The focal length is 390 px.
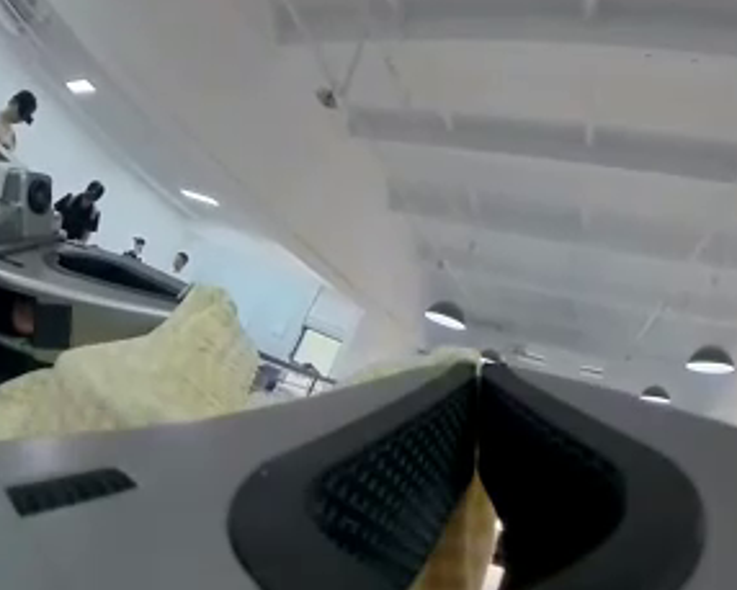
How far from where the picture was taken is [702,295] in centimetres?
412.4

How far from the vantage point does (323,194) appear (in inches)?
190.80

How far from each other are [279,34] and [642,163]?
3735 mm

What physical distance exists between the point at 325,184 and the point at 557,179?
9.195ft

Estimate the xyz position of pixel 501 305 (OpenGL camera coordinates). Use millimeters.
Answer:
(2425, -265, -7092)

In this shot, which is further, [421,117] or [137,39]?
[421,117]

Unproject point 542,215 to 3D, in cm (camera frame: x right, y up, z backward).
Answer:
(214.3, 93.3, -444.5)

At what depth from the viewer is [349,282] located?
19.538 feet

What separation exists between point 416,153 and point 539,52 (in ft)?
7.571

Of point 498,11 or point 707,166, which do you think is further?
point 707,166

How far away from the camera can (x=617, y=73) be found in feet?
6.957

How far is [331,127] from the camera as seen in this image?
442.1 cm

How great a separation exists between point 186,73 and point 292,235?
2.205 metres

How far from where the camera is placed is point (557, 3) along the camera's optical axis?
72.47 inches

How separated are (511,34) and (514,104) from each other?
2.978ft

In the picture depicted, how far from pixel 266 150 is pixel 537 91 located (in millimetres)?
2814

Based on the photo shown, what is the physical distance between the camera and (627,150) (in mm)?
2841

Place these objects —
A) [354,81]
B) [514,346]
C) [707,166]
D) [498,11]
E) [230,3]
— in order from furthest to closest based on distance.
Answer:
[514,346], [354,81], [230,3], [707,166], [498,11]

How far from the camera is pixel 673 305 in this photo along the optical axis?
4657 millimetres

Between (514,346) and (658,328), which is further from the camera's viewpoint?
(514,346)

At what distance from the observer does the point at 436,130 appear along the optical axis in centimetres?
385.0

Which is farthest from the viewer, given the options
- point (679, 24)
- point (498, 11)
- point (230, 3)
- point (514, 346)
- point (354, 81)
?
point (514, 346)

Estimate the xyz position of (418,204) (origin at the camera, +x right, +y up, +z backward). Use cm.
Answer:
(69.3, 127.6, -549.8)
